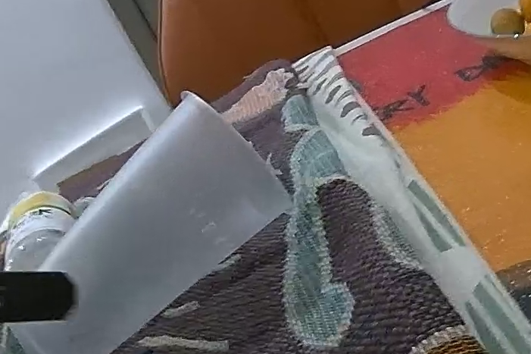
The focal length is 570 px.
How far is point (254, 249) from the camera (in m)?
0.306
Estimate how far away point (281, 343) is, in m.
0.241
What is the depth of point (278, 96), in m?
0.477
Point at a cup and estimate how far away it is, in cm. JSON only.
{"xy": [197, 192], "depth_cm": 27.8}
